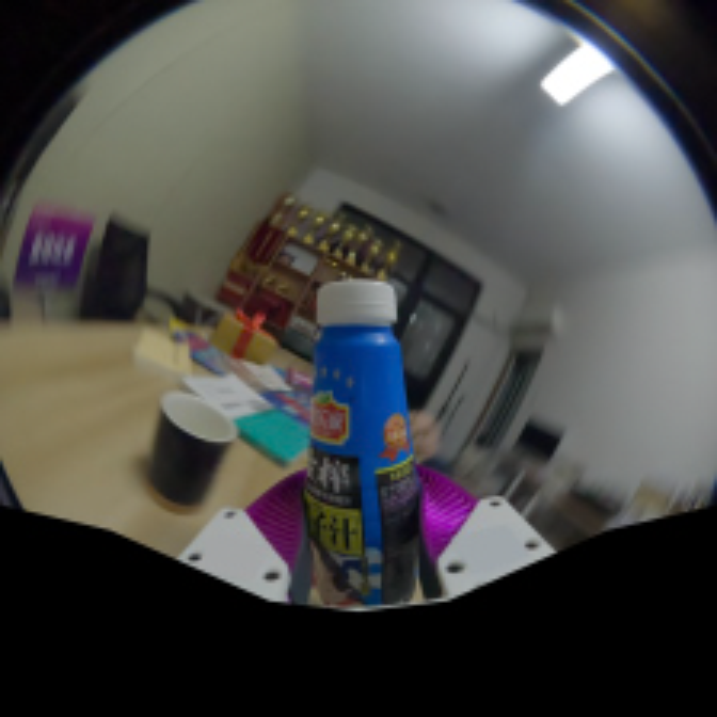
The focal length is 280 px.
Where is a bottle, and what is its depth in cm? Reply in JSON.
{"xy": [353, 433], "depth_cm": 9.2}
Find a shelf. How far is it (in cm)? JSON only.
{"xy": [321, 251], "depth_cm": 328.7}
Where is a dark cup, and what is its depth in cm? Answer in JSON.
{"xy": [190, 449], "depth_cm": 19.1}
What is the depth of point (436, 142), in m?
2.01
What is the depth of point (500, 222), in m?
2.74
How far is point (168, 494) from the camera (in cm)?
19.4
